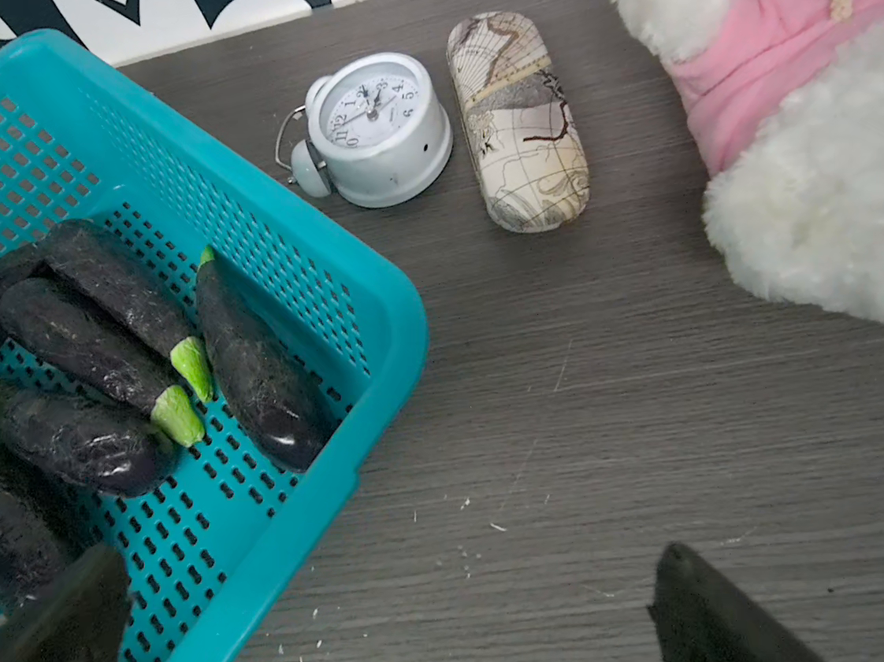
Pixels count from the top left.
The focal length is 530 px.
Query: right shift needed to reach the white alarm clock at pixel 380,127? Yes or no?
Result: No
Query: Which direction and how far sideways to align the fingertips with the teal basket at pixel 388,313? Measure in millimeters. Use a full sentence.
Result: Seen from the wrist camera, the teal basket at pixel 388,313 is offset from the fingertips by 7 millimetres left.
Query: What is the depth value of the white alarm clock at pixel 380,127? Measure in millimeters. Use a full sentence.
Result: The distance between the lens and the white alarm clock at pixel 380,127 is 325 millimetres.
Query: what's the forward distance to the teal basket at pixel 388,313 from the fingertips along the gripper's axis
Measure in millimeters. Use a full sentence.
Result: For the fingertips to be even with the teal basket at pixel 388,313, the arm must advance 109 millimetres.
